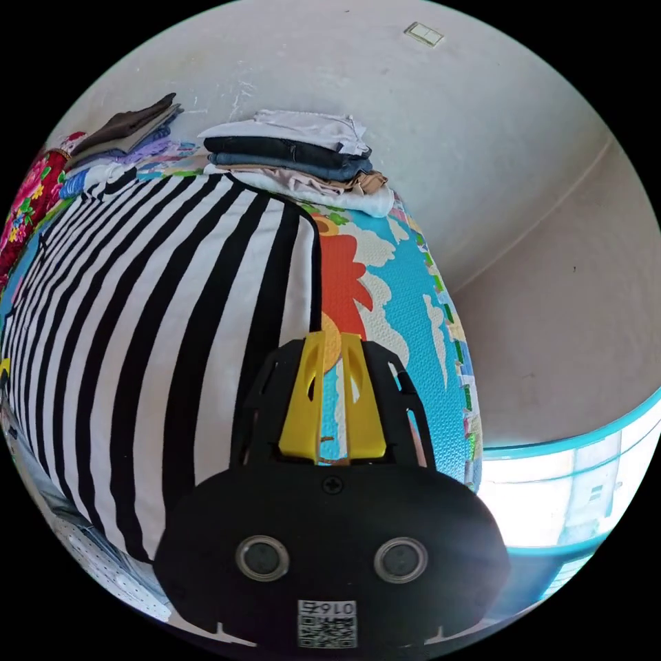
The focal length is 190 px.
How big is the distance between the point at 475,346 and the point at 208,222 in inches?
72.32

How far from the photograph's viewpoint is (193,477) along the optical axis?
0.470 feet

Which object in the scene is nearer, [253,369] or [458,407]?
[253,369]

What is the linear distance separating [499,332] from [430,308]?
4.397 ft

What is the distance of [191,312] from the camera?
220 millimetres

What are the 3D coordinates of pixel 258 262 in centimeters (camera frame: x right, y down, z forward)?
(-12.2, -12.3, 29.0)

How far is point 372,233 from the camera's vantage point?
45.9cm

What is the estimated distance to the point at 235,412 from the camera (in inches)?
7.43

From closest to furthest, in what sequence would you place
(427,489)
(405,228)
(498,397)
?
(427,489), (405,228), (498,397)

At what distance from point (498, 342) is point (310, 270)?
1.586 metres

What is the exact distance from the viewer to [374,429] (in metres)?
0.066

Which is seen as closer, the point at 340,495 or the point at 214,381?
the point at 340,495

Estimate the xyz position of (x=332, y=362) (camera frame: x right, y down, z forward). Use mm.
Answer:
(-1, 33, 264)

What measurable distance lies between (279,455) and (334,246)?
0.397 m

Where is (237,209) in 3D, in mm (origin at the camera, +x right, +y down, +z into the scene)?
(-209, -280, 342)

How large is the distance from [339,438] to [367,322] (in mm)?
184

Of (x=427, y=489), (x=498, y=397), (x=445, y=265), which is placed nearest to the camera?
(x=427, y=489)

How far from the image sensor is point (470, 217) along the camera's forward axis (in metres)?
0.916

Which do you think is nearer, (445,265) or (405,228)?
(405,228)

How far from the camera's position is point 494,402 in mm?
1109

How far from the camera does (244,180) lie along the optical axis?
386mm

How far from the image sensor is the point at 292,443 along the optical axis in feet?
0.201

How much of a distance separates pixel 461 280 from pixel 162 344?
1.995 m
